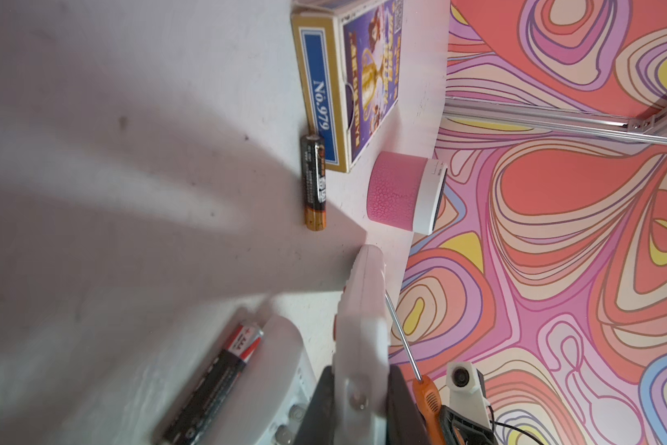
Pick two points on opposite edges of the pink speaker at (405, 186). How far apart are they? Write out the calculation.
Physical span ≈ 5.7 cm
Edge pixels: (396, 226), (413, 156)
Span in pixels = √((413 − 396)² + (226 − 156)²) = 72 px
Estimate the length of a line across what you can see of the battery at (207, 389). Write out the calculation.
Physical span ≈ 1.0 cm
Edge pixels: (197, 382), (224, 400)
Span in pixels = √((224 − 197)² + (400 − 382)²) = 32 px
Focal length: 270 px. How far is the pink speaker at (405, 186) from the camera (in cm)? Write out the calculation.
Distance from the camera = focal length × physical span / span in pixels = 270 × 5.7 / 72 = 21.4 cm
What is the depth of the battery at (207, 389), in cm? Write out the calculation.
Distance from the camera = focal length × physical span / span in pixels = 270 × 1.0 / 32 = 8.4 cm
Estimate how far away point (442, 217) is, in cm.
70.9
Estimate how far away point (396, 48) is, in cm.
15.9
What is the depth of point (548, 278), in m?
0.624
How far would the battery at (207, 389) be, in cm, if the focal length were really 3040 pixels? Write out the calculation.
Distance from the camera = focal length × physical span / span in pixels = 3040 × 1.0 / 32 = 95.0 cm
